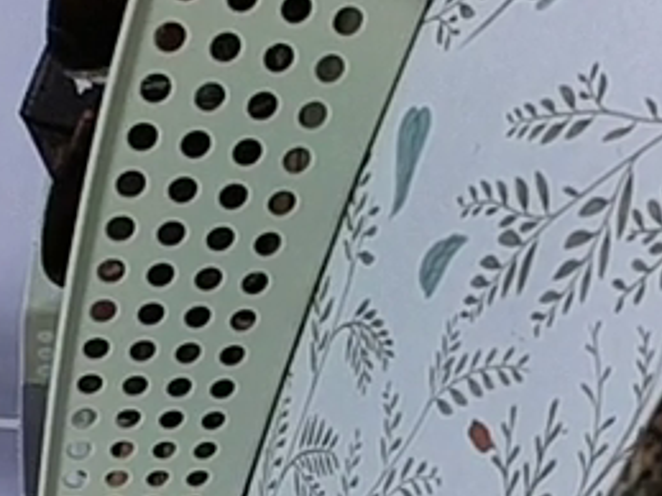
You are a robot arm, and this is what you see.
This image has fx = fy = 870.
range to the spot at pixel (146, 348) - 28 cm
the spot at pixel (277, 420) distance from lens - 31 cm
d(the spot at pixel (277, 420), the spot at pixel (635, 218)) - 19 cm
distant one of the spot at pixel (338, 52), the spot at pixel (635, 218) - the spot at pixel (338, 52)
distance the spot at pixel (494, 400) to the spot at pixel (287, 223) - 10 cm
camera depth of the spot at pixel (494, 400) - 19 cm
